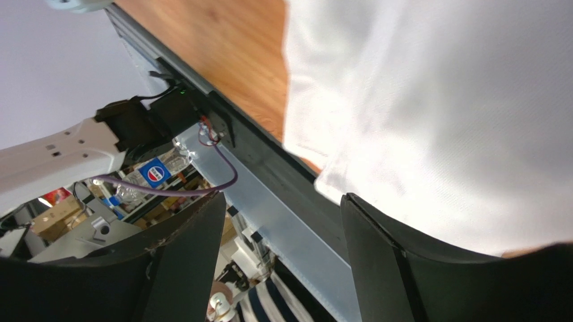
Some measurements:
sensor-to-spot at pixel (275, 120) distance (cm) ... 30.2
true distance the white t-shirt at (437, 101) to the dark rail at (268, 158) (cm) ... 25.8
closer to viewer the white t-shirt at (437, 101) vs the dark rail at (268, 158) ... white t-shirt
the spot at pixel (532, 76) camera range (cm) ... 10.9
the spot at pixel (283, 225) to the spot at pixel (127, 80) dist (cm) ... 51.7
the spot at pixel (96, 241) observed depth (cm) ... 83.6
deeper object, the spot at pixel (56, 65) vs the spot at pixel (127, 80) ... spot at pixel (127, 80)
